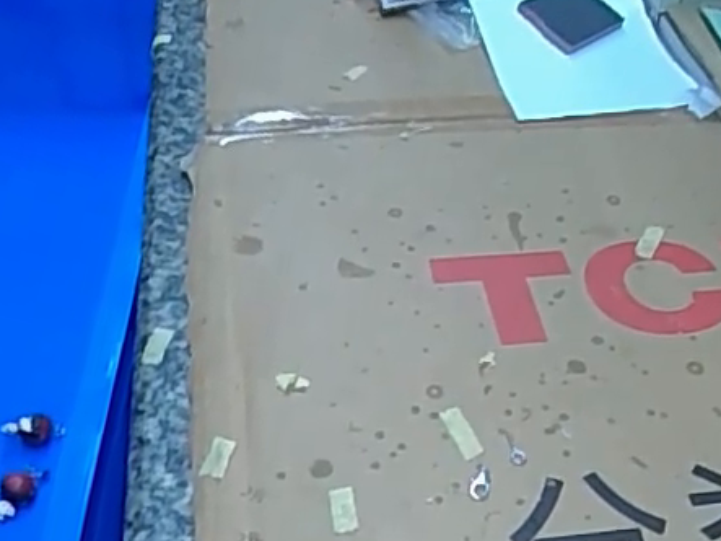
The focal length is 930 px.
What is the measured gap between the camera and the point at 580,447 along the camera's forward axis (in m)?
0.316

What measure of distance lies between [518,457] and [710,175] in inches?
7.83

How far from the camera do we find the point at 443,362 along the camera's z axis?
345 mm

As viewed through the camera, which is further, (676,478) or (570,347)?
(570,347)

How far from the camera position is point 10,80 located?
3.045 feet

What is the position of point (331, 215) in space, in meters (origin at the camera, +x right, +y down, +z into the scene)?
(-0.012, -0.024, 0.405)

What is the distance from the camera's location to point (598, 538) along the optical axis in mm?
291

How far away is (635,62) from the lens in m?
0.501

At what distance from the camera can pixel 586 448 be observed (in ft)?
1.038

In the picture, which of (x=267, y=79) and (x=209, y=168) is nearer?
(x=209, y=168)

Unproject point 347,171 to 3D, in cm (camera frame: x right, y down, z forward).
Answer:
(-0.6, -4.5, 42.7)

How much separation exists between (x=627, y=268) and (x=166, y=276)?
0.190 meters

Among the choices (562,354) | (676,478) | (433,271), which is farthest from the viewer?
(433,271)

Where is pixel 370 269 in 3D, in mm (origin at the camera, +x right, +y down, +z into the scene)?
(4, 0, 380)

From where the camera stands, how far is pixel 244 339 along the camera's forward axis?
0.352m

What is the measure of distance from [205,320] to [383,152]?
0.131 meters

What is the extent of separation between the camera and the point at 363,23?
0.537m

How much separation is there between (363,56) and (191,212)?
148mm

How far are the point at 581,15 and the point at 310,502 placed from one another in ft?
1.127

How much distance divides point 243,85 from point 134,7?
1.377 feet

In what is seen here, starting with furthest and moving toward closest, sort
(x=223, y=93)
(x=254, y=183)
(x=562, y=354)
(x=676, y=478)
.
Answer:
(x=223, y=93) → (x=254, y=183) → (x=562, y=354) → (x=676, y=478)

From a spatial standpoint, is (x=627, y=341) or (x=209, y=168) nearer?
(x=627, y=341)

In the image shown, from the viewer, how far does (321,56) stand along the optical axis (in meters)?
0.508
